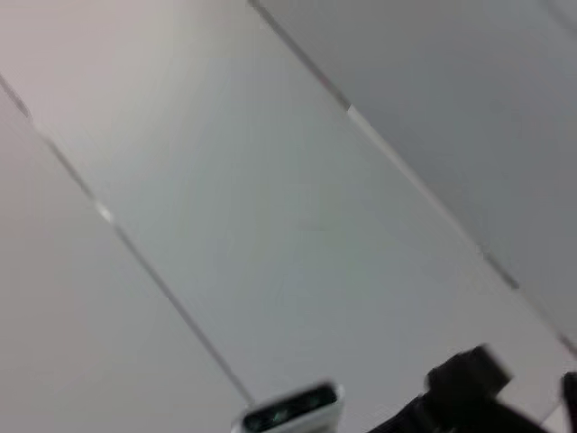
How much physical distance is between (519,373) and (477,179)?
0.977 feet

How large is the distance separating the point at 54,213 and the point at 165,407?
0.335 metres

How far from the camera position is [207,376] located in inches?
30.94

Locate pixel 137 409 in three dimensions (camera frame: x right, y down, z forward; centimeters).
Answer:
(-22.1, 26.9, 77.3)

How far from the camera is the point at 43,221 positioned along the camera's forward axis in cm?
83.4

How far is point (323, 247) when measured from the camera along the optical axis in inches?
32.80

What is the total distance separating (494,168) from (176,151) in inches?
18.60

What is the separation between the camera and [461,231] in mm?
848

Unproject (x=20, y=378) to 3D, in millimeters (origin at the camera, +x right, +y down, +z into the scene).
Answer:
(-387, 227, 779)

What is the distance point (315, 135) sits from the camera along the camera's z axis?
876 millimetres

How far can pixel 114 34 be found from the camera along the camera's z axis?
0.906 m

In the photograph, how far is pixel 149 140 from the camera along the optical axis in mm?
867

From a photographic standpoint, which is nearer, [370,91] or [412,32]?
[412,32]

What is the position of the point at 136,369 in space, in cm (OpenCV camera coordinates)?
(-22.6, 21.7, 78.6)

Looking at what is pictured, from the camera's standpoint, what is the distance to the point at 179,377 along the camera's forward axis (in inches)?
30.90

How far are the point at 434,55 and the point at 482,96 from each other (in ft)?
0.251

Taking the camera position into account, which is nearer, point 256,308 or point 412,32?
point 412,32

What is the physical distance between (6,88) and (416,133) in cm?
64.9

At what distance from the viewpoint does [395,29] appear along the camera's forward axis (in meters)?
0.682

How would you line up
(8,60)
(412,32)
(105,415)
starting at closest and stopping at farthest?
(412,32) → (105,415) → (8,60)

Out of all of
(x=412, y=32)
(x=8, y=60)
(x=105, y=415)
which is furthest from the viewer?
(x=8, y=60)

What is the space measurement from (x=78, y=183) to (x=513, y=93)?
62.8 cm
